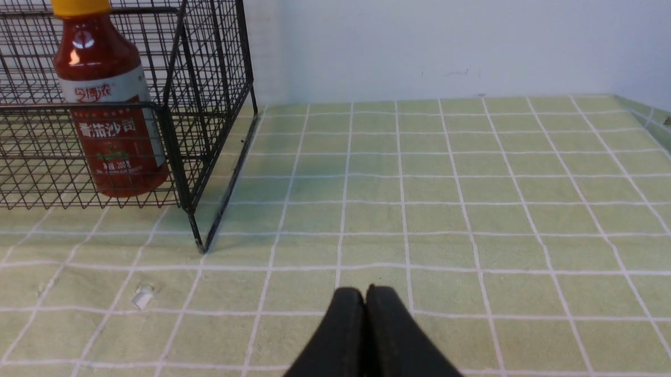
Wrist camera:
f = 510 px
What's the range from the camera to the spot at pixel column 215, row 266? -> 37.0 cm.
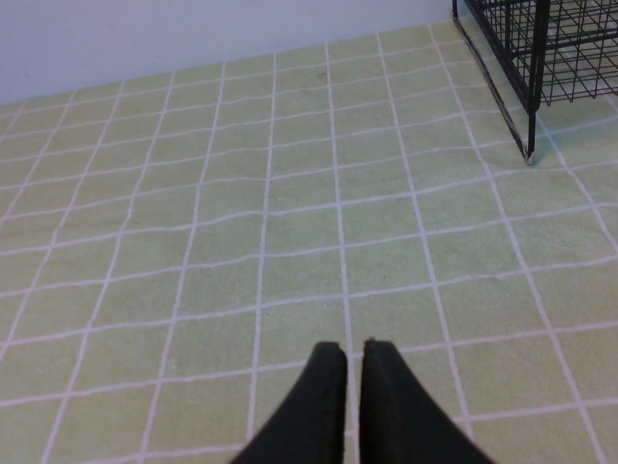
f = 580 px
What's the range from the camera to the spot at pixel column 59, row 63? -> 65.4 cm.
